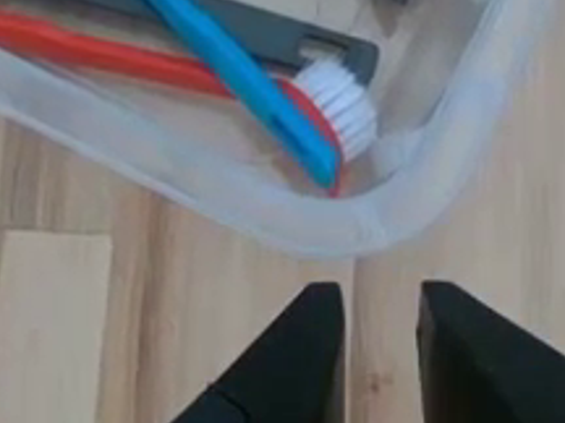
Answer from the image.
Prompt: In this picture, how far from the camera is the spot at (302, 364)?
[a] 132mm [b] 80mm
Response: [b] 80mm

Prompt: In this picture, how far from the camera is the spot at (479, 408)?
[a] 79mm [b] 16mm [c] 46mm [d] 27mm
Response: [a] 79mm

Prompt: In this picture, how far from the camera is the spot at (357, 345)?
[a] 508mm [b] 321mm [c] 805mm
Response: [b] 321mm

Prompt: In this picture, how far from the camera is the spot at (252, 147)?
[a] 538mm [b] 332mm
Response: [b] 332mm

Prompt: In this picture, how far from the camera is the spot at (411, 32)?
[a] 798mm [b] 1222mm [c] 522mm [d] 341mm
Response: [d] 341mm

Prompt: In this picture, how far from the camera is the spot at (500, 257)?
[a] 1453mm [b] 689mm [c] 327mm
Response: [c] 327mm

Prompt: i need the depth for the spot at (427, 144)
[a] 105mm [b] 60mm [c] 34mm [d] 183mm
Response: [d] 183mm

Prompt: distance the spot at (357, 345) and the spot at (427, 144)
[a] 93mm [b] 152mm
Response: [b] 152mm

